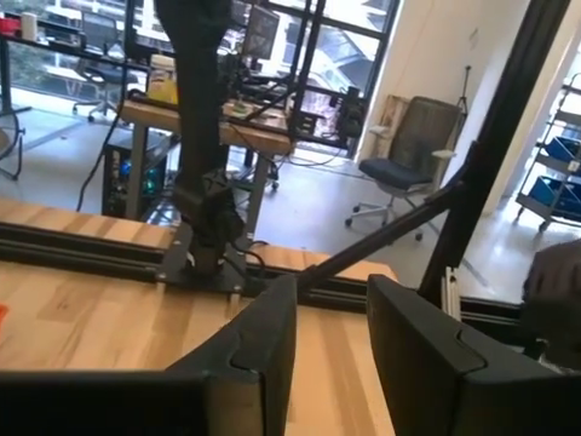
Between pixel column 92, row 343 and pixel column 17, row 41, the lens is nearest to pixel column 92, row 343.
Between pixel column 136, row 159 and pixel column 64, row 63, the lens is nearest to pixel column 136, row 159.
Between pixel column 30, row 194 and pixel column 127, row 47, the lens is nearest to pixel column 30, row 194.
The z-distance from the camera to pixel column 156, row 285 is 0.58 m.
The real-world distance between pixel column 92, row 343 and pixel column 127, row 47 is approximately 3.70 m.
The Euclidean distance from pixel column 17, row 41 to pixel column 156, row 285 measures 3.99 m.
